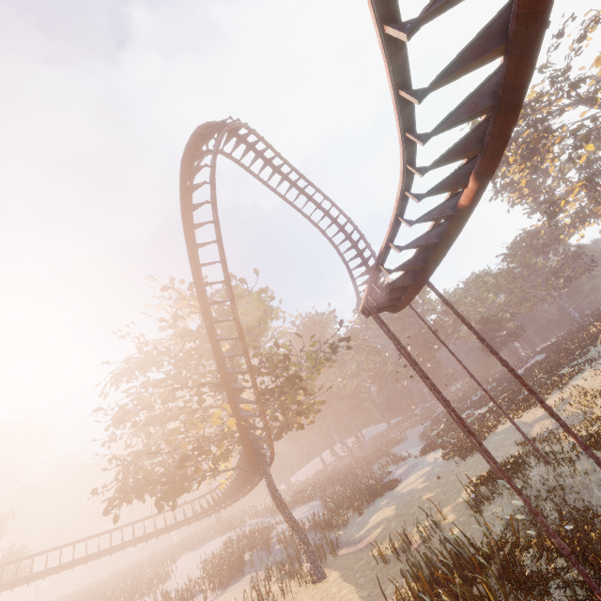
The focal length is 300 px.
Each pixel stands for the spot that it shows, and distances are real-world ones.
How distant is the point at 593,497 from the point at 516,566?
4881 mm

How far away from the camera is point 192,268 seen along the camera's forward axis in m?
13.6

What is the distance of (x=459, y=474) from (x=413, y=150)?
21.7 meters

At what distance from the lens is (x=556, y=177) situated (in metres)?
55.4

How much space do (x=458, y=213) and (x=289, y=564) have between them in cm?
2359

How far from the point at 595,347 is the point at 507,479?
1167 inches

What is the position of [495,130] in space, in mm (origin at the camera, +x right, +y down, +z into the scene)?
(2964, -2578, 4570)

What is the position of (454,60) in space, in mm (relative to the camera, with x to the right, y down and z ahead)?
(1887, -2930, 3670)

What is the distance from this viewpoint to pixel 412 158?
5.33 meters

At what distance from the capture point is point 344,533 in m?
21.7

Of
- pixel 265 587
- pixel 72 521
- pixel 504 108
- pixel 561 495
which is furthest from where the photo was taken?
pixel 72 521

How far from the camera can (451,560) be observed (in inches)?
456

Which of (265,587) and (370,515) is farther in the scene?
(370,515)

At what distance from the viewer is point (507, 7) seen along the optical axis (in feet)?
11.5

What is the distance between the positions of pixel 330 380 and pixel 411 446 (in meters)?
20.8

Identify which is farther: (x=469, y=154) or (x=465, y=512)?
(x=465, y=512)

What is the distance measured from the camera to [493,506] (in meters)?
13.0

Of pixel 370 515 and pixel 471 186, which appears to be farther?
pixel 370 515

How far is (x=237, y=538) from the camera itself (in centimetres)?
3178

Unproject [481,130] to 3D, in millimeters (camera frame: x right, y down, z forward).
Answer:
(3071, -2880, 5105)

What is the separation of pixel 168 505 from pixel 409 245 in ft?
66.4

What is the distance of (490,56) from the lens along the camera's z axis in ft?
11.6

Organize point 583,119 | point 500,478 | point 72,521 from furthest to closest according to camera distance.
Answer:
point 72,521 → point 583,119 → point 500,478
